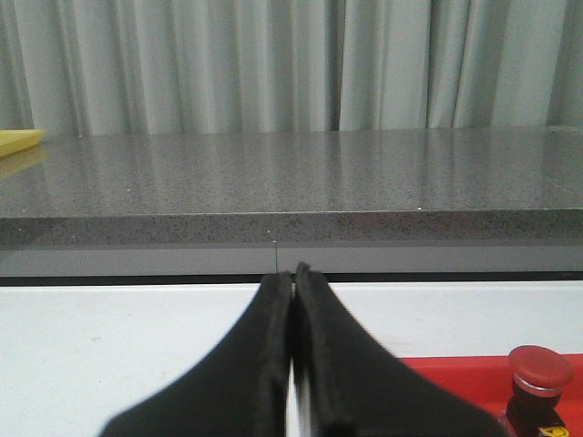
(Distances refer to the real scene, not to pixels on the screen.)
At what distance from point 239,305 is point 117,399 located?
0.173m

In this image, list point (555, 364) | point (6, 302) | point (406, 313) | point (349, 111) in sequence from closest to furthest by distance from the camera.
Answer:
point (555, 364) → point (406, 313) → point (6, 302) → point (349, 111)

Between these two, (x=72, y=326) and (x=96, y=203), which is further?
(x=96, y=203)

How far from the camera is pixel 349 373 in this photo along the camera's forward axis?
7.0 centimetres

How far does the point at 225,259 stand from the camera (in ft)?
1.912

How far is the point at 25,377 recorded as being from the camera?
1.402ft

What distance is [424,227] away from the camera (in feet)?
1.803

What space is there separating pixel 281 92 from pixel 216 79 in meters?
0.157

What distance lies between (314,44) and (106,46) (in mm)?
495

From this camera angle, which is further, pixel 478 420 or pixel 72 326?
pixel 72 326

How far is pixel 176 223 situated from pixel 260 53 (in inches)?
23.27

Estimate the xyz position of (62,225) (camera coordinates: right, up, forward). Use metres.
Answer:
(-0.293, -0.034, 0.574)

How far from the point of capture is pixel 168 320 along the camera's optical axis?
0.508 m

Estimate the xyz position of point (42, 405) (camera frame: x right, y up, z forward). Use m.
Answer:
(-0.218, -0.181, 0.391)

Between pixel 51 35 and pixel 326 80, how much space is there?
656 mm

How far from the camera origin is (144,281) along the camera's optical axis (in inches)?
23.67

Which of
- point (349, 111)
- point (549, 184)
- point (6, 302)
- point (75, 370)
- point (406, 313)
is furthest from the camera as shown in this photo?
point (349, 111)

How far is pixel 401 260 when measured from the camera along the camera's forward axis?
1.893 feet

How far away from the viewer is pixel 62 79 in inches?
43.21

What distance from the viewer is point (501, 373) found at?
0.370 m

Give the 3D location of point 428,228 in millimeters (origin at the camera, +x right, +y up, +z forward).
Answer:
(167, -38, 550)

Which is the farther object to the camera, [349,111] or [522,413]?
[349,111]

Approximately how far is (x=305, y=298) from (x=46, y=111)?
118.0 centimetres
